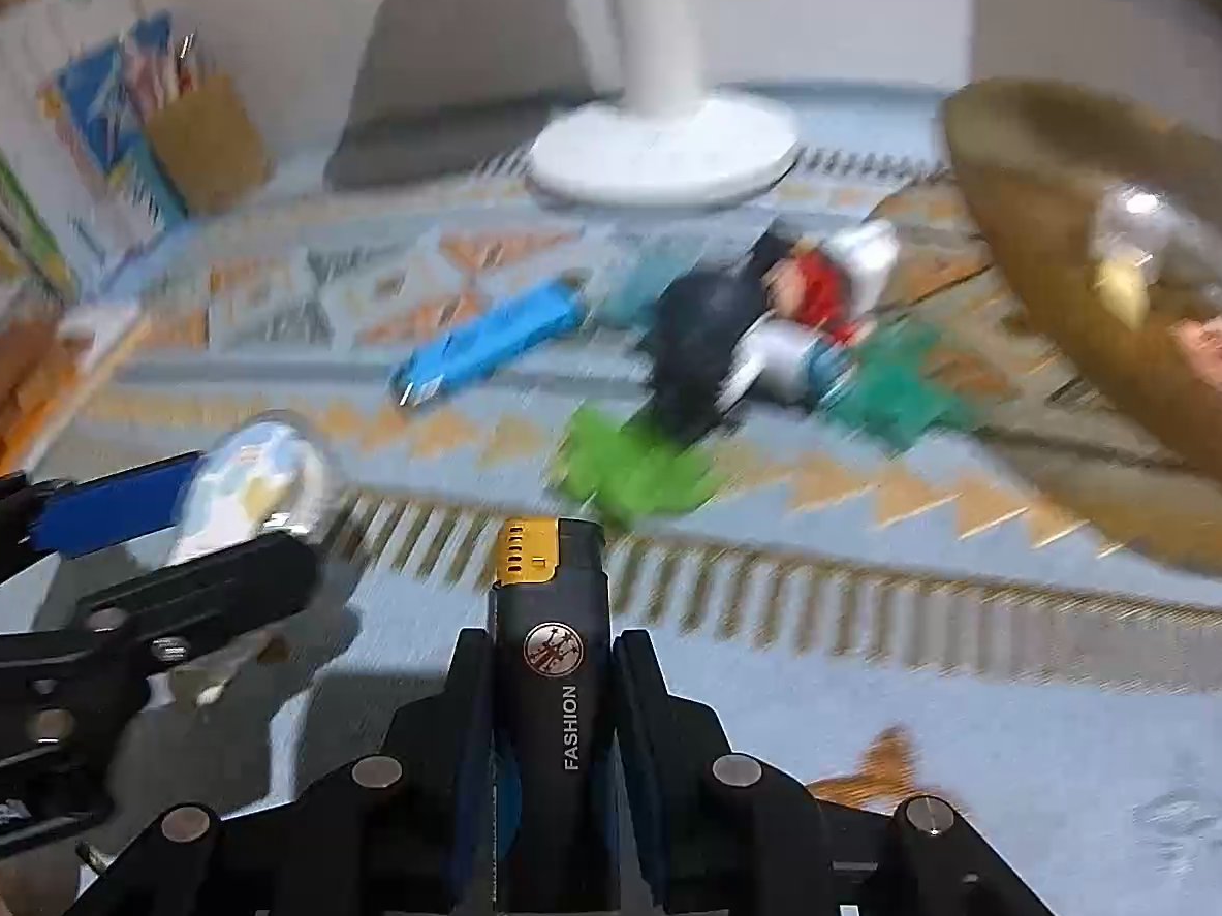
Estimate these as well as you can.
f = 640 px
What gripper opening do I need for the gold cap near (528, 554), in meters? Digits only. 0.013
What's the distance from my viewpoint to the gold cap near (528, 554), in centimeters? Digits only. 12.5
